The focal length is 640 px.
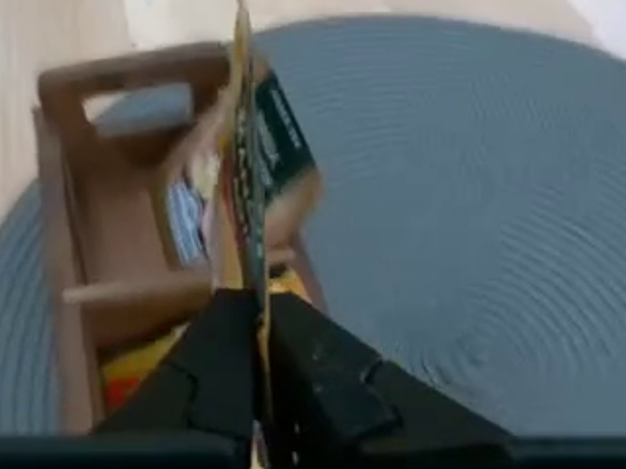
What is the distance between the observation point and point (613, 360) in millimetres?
248

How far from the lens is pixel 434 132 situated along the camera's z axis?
0.986 feet

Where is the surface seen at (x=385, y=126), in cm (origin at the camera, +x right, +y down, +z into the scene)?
(3.1, -5.0, 29.9)

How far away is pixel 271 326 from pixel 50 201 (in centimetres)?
13.6

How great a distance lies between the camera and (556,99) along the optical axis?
0.320 metres

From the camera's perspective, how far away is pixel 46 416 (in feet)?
0.678

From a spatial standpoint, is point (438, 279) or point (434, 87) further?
point (434, 87)

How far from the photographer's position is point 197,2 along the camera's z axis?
339 mm

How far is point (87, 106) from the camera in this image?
0.227m

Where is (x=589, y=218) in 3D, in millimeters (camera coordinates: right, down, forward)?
(109, -7, 282)

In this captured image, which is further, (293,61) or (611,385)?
(293,61)

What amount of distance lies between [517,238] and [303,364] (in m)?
0.211

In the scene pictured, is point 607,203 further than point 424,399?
Yes

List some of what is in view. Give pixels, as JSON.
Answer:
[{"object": "orange tea sachet", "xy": [242, 134]}]

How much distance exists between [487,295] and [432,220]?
0.037 metres

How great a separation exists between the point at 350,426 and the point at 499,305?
201 mm

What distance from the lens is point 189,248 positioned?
21.7 cm

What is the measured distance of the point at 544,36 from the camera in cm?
34.6
